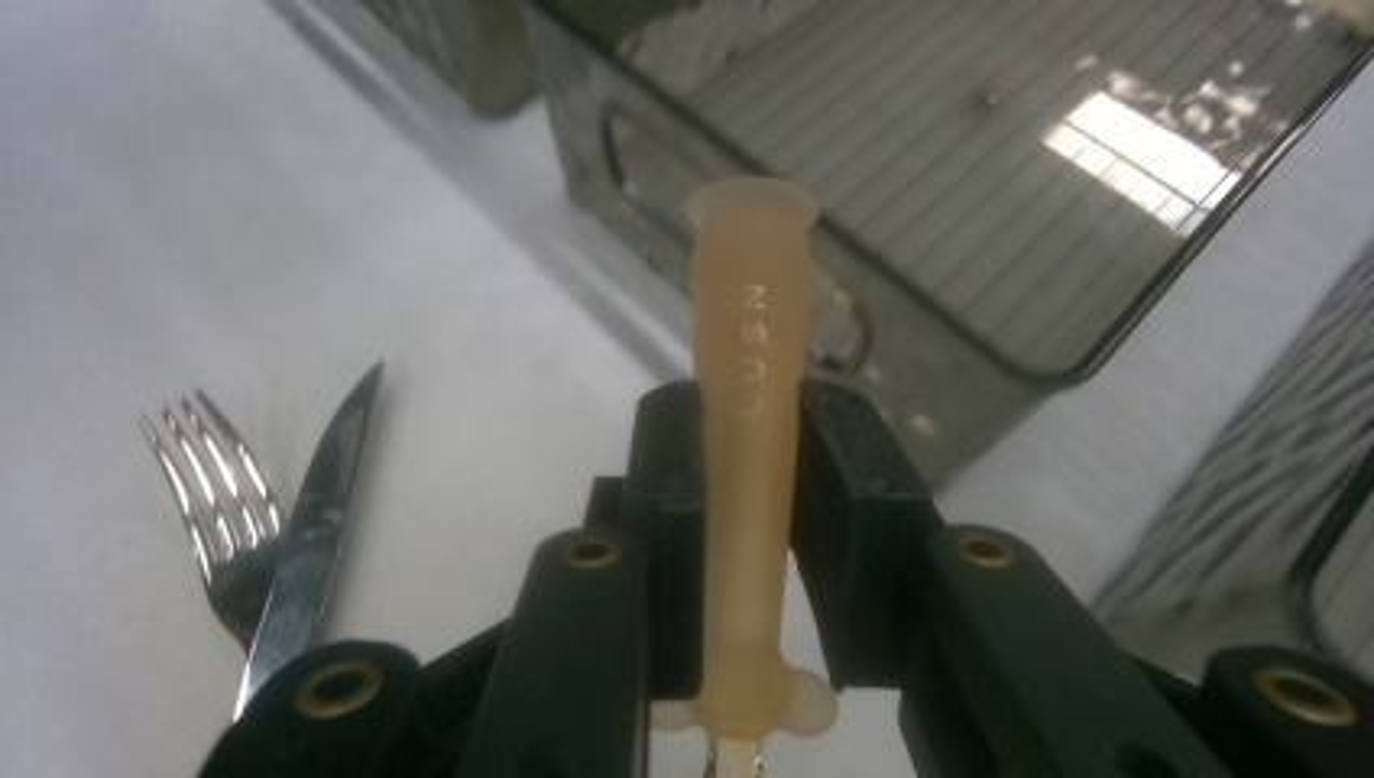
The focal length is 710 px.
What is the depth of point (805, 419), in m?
0.086
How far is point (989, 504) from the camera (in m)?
0.188
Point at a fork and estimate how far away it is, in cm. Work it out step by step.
Pixel: (225, 500)
Edges: (190, 533), (274, 500)
Apparent size = √((274 − 190)² + (533 − 500)²) = 90 px
Physical size ≈ 2.3 cm
Depth = focal length × physical size / apparent size = 710 × 2.3 / 90 = 18.1 cm
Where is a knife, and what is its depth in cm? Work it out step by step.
Pixel: (293, 611)
Edges: (285, 534), (338, 550)
Apparent size = √((338 − 285)² + (550 − 534)²) = 55 px
Physical size ≈ 1.4 cm
Depth = focal length × physical size / apparent size = 710 × 1.4 / 55 = 18.1 cm
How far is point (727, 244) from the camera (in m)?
0.088
